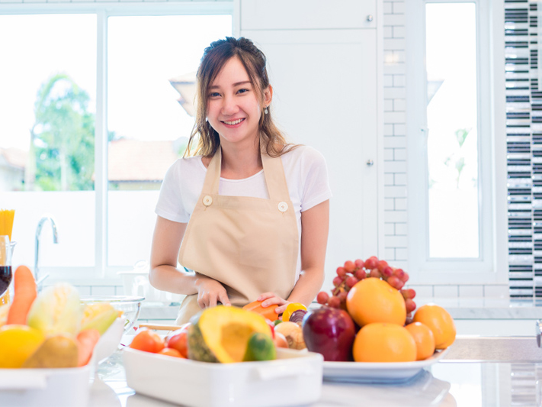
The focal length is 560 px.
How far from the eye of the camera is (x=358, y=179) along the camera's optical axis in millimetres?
2674

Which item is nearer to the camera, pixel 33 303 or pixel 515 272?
pixel 33 303

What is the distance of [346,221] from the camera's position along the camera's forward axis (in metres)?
2.67

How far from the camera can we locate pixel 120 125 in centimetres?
341

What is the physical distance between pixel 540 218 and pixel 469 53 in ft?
3.36

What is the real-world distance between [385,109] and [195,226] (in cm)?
195

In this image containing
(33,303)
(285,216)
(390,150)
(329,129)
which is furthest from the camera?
(390,150)

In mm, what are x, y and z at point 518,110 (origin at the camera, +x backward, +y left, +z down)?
(-3148, -1388, -521)

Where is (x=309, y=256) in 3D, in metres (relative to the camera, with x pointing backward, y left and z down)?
(-1.64, -0.11, 0.15)

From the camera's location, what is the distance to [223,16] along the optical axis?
3448 mm

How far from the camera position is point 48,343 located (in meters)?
0.59

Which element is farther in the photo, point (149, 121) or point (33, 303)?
point (149, 121)

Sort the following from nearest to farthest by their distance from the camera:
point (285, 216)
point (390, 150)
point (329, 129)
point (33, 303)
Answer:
point (33, 303) → point (285, 216) → point (329, 129) → point (390, 150)

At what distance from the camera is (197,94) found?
63.6 inches

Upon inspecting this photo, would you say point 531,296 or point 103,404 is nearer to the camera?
point 103,404

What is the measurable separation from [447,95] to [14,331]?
3083 millimetres

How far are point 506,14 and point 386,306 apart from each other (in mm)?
2922

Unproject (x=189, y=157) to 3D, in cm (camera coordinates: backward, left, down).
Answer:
(-167, 24, -14)

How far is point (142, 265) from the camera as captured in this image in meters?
2.87

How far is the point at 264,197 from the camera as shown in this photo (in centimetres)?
161

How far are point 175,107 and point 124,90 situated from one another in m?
0.33

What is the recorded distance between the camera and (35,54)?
344cm

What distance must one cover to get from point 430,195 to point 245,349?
9.13ft
